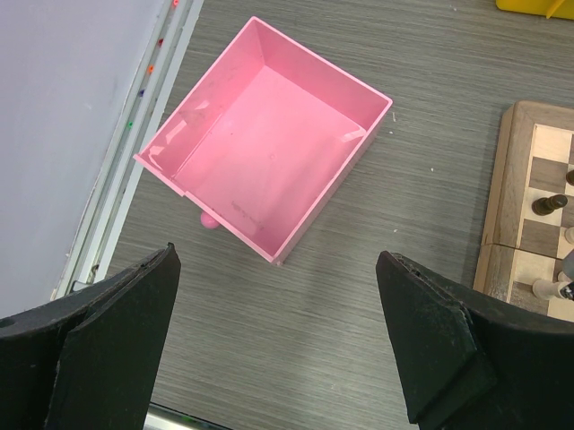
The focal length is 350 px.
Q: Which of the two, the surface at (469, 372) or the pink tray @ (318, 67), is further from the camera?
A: the pink tray @ (318, 67)
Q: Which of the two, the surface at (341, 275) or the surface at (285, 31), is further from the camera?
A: the surface at (285, 31)
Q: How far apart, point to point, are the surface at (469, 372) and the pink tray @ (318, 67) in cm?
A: 28.6 centimetres
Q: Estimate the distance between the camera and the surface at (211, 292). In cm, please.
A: 34.2 centimetres
